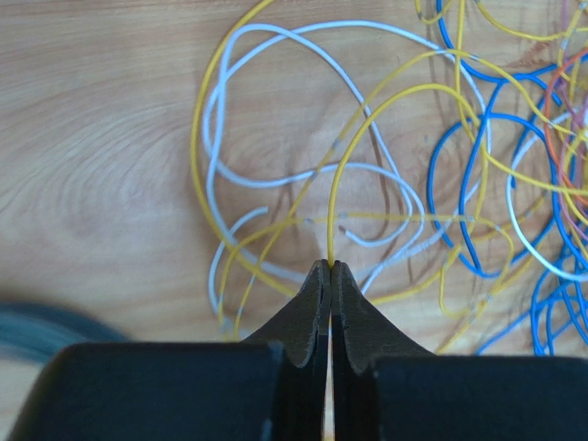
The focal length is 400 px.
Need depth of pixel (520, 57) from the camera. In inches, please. Approximately 6.3 in.
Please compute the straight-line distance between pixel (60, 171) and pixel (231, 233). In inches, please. Approximately 2.3 in.
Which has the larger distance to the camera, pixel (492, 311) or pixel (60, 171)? Pixel (492, 311).
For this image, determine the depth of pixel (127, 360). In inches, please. Approximately 1.3 in.
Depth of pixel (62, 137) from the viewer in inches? Approximately 5.4 in.
